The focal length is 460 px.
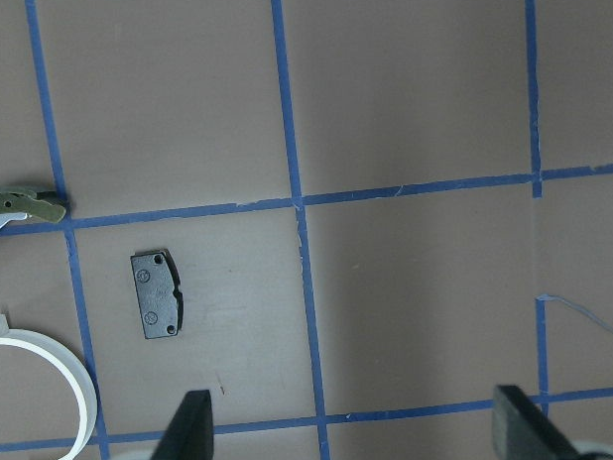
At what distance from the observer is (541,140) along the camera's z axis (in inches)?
18.01

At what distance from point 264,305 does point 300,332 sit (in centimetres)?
4.7

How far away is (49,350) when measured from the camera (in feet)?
1.559

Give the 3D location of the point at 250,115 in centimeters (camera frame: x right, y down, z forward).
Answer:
(-5.6, -11.4, 46.1)

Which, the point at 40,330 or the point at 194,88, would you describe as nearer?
the point at 194,88

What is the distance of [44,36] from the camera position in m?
0.457

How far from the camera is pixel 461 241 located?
18.56 inches

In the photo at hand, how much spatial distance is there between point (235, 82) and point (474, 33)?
0.239m

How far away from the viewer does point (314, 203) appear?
18.52 inches

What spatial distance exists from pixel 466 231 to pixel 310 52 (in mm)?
239

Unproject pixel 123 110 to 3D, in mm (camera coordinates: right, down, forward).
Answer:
(-183, -120, 464)

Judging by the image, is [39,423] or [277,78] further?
[39,423]

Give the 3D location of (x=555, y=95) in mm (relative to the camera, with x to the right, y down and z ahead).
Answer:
(247, -133, 452)

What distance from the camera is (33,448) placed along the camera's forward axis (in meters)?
0.509

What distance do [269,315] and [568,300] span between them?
1.031 ft

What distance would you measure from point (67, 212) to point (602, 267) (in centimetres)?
55.6

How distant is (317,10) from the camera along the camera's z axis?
0.447 m

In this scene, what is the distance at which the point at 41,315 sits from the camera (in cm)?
49.1

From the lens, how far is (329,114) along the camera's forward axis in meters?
0.459

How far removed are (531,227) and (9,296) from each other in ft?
1.805

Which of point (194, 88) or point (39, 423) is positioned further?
point (39, 423)
